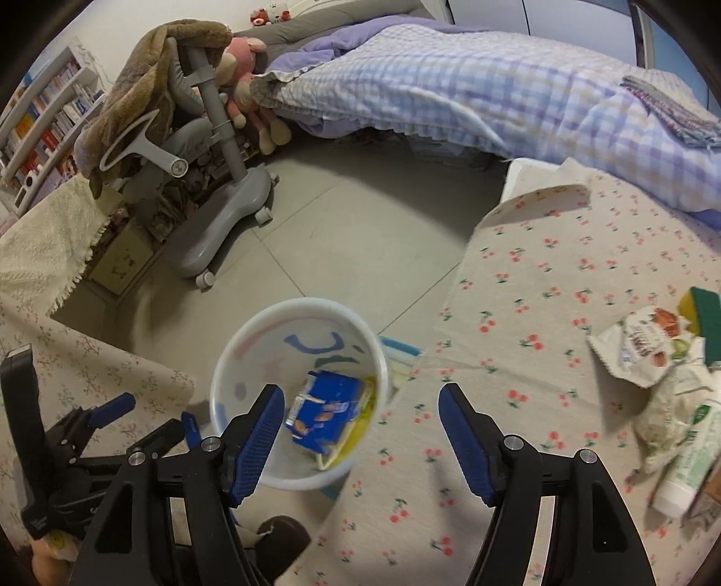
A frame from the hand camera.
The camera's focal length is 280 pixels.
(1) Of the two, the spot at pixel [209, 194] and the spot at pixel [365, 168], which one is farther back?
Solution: The spot at pixel [209, 194].
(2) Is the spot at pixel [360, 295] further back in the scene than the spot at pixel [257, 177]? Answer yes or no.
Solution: No.
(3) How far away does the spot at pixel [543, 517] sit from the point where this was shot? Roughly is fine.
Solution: Around 5 in.
